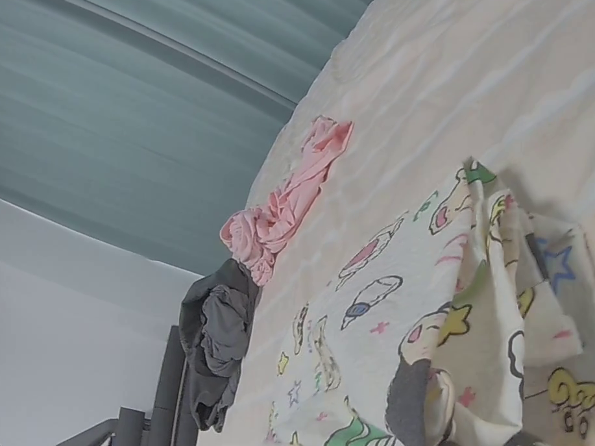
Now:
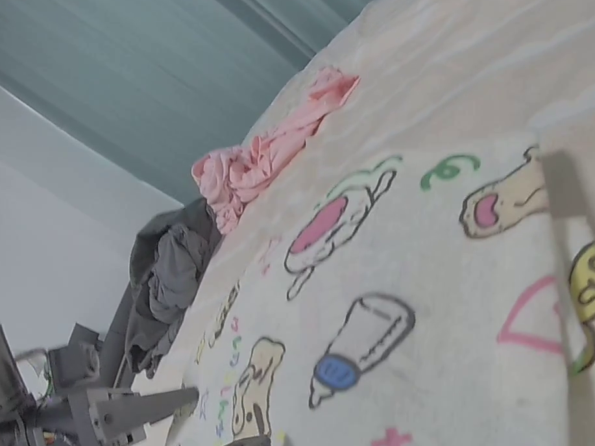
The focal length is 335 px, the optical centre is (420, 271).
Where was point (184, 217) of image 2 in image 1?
[222, 279]
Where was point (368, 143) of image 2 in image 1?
[383, 177]
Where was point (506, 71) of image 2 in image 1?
[479, 100]
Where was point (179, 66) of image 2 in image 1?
[168, 144]
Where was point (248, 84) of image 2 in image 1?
[238, 147]
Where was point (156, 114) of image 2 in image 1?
[156, 193]
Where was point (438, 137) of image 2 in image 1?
[441, 162]
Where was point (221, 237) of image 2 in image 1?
[259, 288]
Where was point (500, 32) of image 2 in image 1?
[466, 66]
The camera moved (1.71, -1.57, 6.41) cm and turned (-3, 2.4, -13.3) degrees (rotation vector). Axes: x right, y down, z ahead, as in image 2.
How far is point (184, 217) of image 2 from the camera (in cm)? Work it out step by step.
In image 1: (222, 279)
Lens distortion: too large to triangulate
Estimated depth ≈ 52.9 cm
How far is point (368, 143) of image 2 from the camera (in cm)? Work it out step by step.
In image 1: (383, 177)
Lens distortion: too large to triangulate
Estimated depth ≈ 27.1 cm
